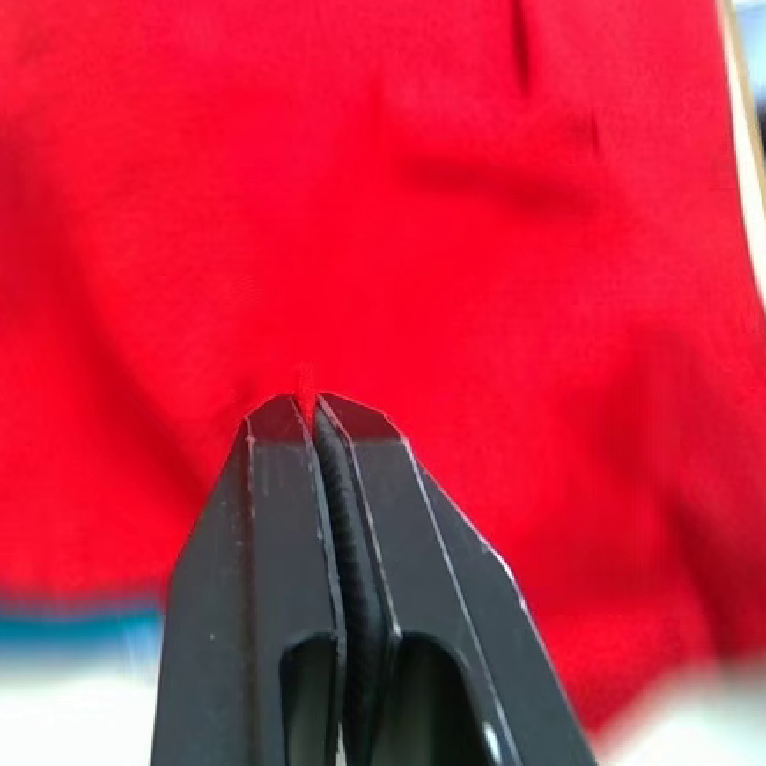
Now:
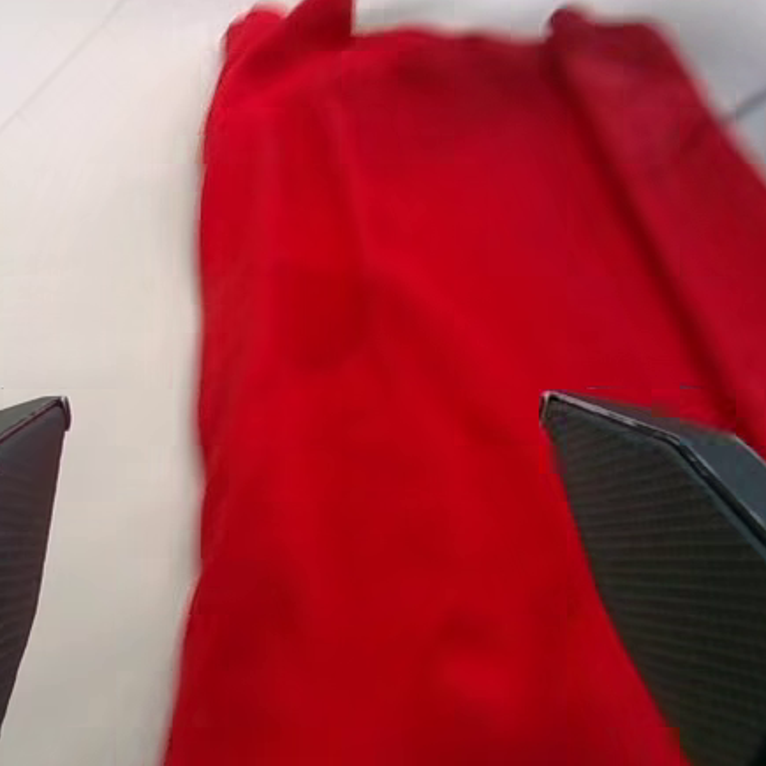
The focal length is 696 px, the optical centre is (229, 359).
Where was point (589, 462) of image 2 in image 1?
on the gripper
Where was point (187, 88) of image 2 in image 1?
out of view
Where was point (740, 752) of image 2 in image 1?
on the gripper
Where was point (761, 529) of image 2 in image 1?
on the gripper
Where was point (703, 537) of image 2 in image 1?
on the gripper
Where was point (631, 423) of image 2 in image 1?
on the gripper
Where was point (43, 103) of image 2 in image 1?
out of view
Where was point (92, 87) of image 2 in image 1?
out of view
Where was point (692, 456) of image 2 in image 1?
on the gripper
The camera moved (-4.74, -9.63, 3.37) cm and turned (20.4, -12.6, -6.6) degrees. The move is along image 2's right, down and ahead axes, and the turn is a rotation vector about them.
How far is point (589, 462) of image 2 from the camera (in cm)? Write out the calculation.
Match in image 1: it moves with the camera, so can't triangulate
Depth ≈ 8.7 cm
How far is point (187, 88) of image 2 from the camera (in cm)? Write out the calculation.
Match in image 1: out of view, so can't triangulate
Depth ≈ 30.5 cm
